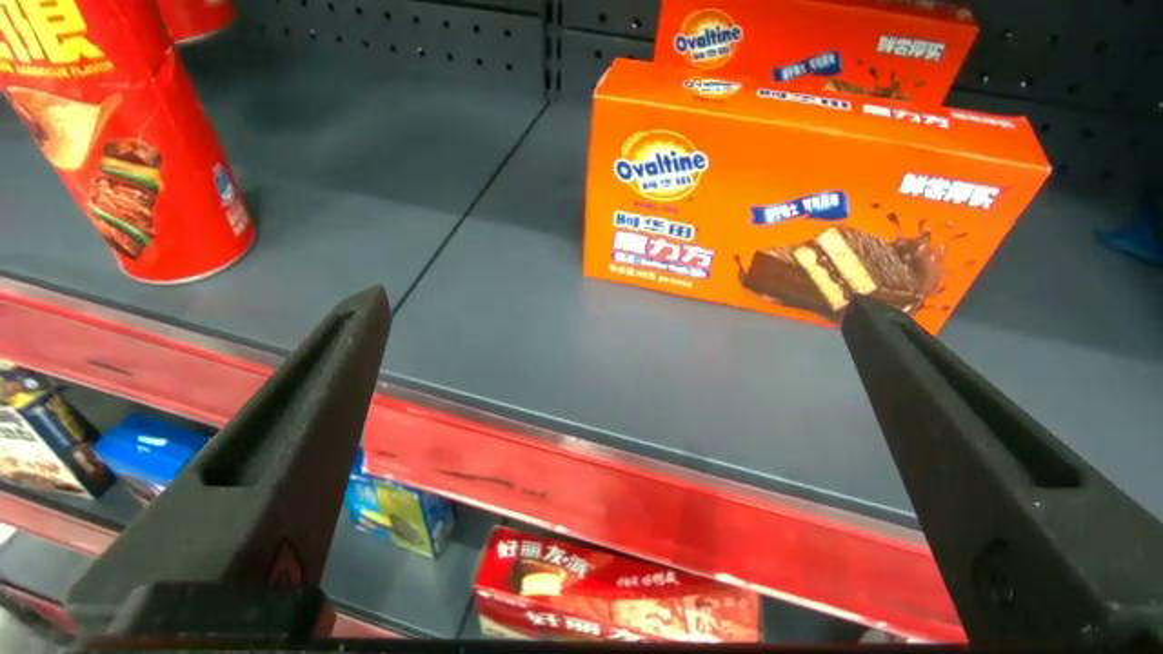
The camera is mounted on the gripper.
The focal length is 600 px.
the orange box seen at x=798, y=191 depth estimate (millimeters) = 248
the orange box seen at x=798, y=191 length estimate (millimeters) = 173
